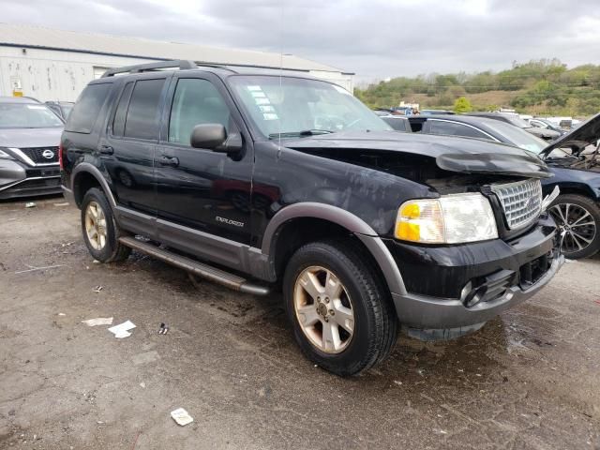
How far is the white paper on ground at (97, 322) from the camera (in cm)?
379.5
